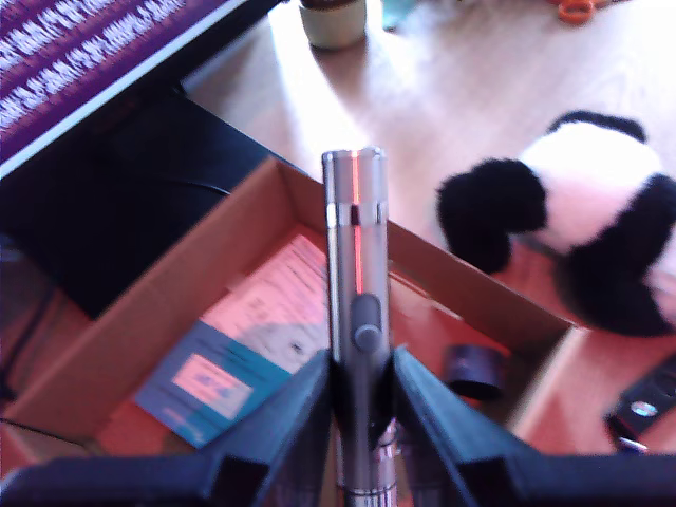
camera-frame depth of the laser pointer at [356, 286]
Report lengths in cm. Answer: 11.2
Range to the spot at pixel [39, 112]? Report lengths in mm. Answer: 230
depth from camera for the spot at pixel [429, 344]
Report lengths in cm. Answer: 29.3
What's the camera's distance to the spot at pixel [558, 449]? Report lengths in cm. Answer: 25.8
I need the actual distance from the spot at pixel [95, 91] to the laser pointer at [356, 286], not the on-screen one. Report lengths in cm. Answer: 21.0
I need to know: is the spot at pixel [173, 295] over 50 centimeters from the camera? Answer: Nope.
